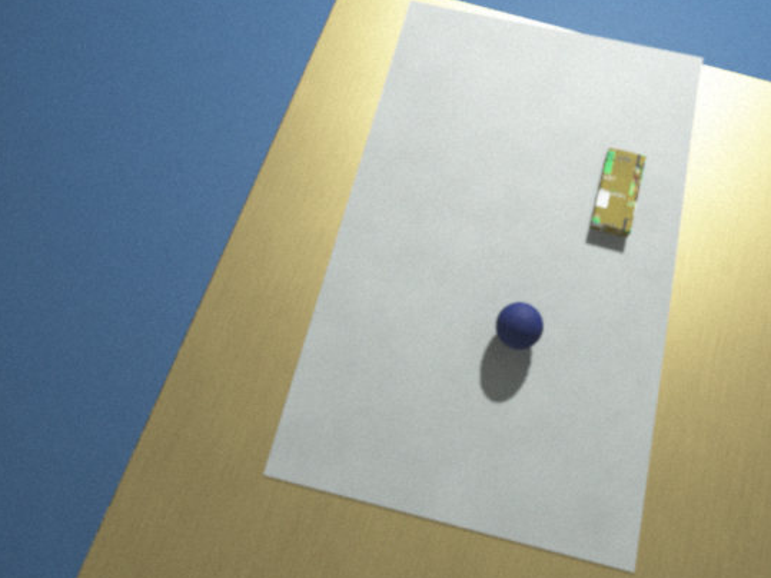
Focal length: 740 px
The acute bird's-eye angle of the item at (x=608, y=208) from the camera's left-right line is 73°.
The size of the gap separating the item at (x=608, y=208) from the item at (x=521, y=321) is 10.1 cm.
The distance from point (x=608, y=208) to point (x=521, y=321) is 14.6 cm.
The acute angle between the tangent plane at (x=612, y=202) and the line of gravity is 90°.
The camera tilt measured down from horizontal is 70°.
